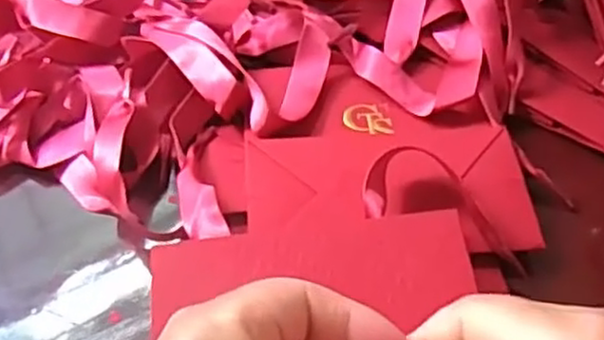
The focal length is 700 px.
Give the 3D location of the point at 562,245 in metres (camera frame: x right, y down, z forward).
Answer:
(0.133, 0.037, 0.367)

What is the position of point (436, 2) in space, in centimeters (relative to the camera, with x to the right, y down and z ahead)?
(8.6, -10.8, 44.1)

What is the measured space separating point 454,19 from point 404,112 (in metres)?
0.082

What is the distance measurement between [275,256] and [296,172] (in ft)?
0.200

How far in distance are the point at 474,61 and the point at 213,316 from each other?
0.793 ft

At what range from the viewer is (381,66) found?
41.8 cm

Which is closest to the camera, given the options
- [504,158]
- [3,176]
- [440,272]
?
[440,272]

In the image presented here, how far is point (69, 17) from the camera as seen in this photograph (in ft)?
1.422

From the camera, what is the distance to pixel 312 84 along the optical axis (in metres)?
0.406

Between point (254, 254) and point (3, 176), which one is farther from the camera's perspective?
point (3, 176)

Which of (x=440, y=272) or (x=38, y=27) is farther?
(x=38, y=27)

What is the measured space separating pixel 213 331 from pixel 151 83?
0.207 m

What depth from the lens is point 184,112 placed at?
1.315 feet

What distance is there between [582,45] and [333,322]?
272 mm

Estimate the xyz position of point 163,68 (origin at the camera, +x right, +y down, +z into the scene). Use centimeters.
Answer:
(-7.8, -5.8, 39.6)

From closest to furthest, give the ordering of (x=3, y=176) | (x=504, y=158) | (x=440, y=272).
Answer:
1. (x=440, y=272)
2. (x=504, y=158)
3. (x=3, y=176)

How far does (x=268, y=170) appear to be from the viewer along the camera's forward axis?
1.210 ft

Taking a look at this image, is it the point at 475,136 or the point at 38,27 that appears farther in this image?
the point at 38,27

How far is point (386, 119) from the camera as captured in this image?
0.395 meters

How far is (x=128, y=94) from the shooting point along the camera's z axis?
1.263 feet

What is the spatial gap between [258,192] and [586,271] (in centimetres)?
18.2

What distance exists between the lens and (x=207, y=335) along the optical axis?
21.7 centimetres

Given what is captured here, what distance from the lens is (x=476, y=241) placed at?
0.338m
